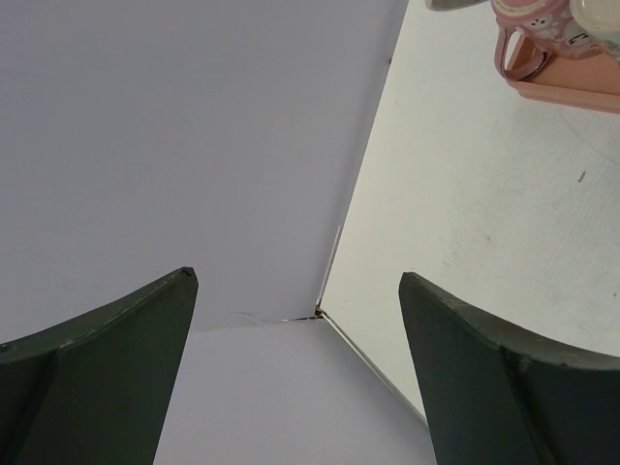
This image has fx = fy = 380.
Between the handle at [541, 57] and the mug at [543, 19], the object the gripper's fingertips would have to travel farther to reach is the handle.
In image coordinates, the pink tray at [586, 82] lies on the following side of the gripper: right.
